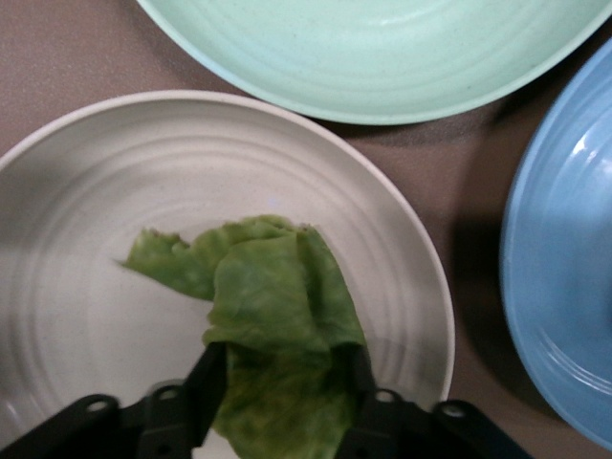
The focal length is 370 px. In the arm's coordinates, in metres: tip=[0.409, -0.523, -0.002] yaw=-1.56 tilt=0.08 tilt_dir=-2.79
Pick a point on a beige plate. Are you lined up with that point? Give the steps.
Beige plate: pixel (77, 249)
Where the gripper would land: (285, 373)
Gap right in the image ≈ -0.084 m
Gap up in the image ≈ 0.059 m
Image right, in the arm's axes = (cos(yaw), sin(yaw)) = (cos(-1.56), sin(-1.56)) = (0.011, -1.000)
Image up, in the arm's axes = (-sin(yaw), cos(yaw)) = (1.000, 0.011)
Move = gap right × image right + gap up × image up = -0.084 × (0.011, -1.000) + 0.059 × (1.000, 0.011) = (0.058, 0.085) m
Target = tip + move = (0.409, -0.523) + (0.058, 0.085) = (0.467, -0.438) m
Distance to move = √(0.058² + 0.085²) = 0.103 m
Lined up (within 0.02 m)? 0.103 ≥ 0.02, so no
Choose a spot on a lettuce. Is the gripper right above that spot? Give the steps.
Lettuce: pixel (269, 326)
Where the gripper would land: (285, 373)
Gap right in the image ≈ -0.004 m
Gap up in the image ≈ 0.033 m
Image right, in the arm's axes = (cos(yaw), sin(yaw)) = (cos(-1.56), sin(-1.56)) = (0.011, -1.000)
Image up, in the arm's axes = (-sin(yaw), cos(yaw)) = (1.000, 0.011)
Move = gap right × image right + gap up × image up = -0.004 × (0.011, -1.000) + 0.033 × (1.000, 0.011) = (0.033, 0.004) m
Target = tip + move = (0.409, -0.523) + (0.033, 0.004) = (0.442, -0.519) m
Distance to move = √(0.033² + 0.004²) = 0.033 m
Lined up (within 0.02 m)? 0.033 ≥ 0.02, so no
